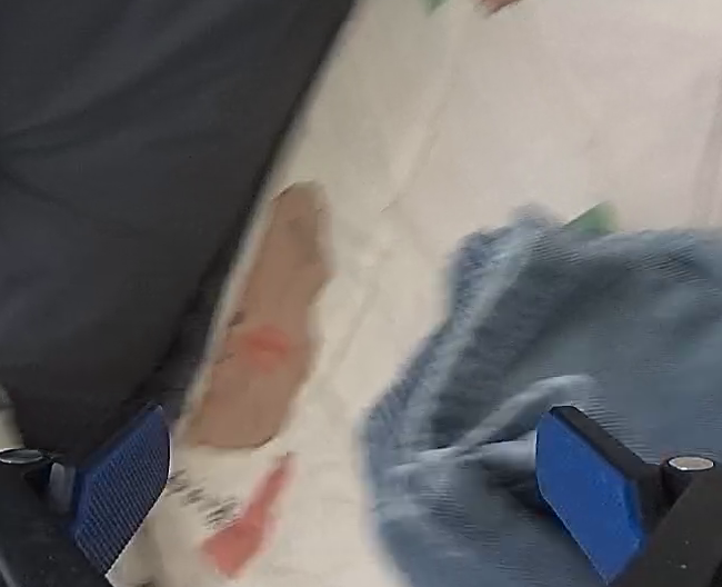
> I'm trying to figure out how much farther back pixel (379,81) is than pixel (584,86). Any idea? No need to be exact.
Around 5 inches
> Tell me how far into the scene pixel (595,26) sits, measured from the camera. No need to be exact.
Around 14 inches
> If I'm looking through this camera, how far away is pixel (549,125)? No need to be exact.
Around 14 inches
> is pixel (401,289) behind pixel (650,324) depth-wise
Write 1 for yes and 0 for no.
1
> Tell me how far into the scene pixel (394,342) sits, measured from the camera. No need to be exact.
Around 17 inches
